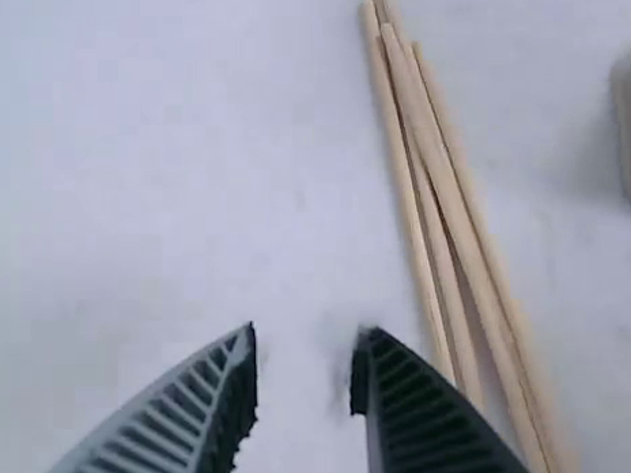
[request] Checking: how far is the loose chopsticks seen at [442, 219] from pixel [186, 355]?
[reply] 108 mm
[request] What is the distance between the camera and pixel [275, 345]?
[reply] 226 mm
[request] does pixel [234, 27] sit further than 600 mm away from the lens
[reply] nope
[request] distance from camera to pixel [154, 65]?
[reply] 248 mm
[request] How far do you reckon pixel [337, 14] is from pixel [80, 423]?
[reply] 186 mm
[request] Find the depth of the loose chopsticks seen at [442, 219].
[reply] 232 mm
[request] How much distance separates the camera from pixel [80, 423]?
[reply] 226 mm
